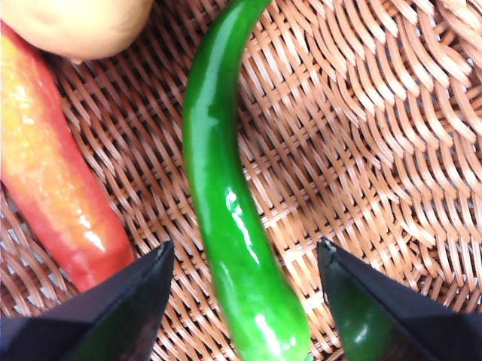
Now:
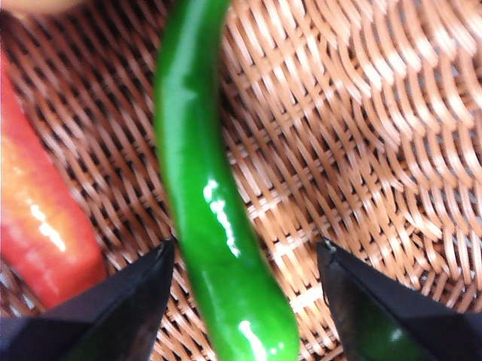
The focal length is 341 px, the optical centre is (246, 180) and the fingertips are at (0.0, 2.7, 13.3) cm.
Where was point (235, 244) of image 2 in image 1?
[252, 246]
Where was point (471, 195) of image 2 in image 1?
[456, 205]
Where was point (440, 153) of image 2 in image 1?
[427, 168]
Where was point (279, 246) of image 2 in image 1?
[290, 253]
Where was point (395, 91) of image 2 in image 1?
[386, 116]
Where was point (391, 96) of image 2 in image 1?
[383, 120]
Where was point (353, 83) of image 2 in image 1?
[350, 109]
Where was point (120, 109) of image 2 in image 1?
[152, 134]
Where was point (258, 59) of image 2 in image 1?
[269, 90]
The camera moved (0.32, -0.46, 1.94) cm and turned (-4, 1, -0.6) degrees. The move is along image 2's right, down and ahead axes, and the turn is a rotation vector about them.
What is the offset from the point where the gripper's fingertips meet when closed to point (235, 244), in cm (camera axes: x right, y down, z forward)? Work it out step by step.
Same point in image 1: (252, 246)
Lens distortion: small
Without the rotation = (252, 246) rotated by (4, -1, 0.6) degrees = (245, 222)
Disparity in y = 222 - 244 = -22 px
Pixels from centre = 222 - 180 = 42 px
Depth = (focal length * move down - pixels from centre * move ahead) / disparity = (341 * (-0.46) - 42 * 1.94) / (-22) = (-156.86 - 81.48) / (-22) = -238.34 / (-22) = 10.8 cm
Right of the camera = (x - centre x) * depth / focal length = (235 - 246) * 10.8 / 341 = -0.3 cm
Down from the camera = (y - centre y) * depth / focal length = (244 - 180) * 10.8 / 341 = 2.0 cm
Offset = (right, down, depth) - fingertips = (-0.3, 2.0, 10.8) - (0.0, 2.7, 13.3) = (-0.3, -0.7, -2.5) cm
Between the fingers? maybe
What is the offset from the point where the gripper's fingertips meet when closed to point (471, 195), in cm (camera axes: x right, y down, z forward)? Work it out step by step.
Same point in image 1: (456, 205)
Lens distortion: small
Without the rotation = (456, 205) rotated by (4, -1, 0.6) degrees = (447, 183)
Disparity in x = 447 - 471 = -24 px
Pixels from centre = 447 - 246 = 201 px
Depth = (focal length * move right - pixels from centre * move ahead) / disparity = (341 * 0.32 - 201 * 1.94) / (-24) = (109.12 - 389.94) / (-24) = -280.82 / (-24) = 11.7 cm
Right of the camera = (x - centre x) * depth / focal length = (471 - 246) * 11.7 / 341 = 7.7 cm
Down from the camera = (y - centre y) * depth / focal length = (195 - 180) * 11.7 / 341 = 0.5 cm
Offset = (right, down, depth) - fingertips = (7.7, 0.5, 11.7) - (0.0, 2.7, 13.3) = (7.7, -2.2, -1.6) cm
Between the fingers? no
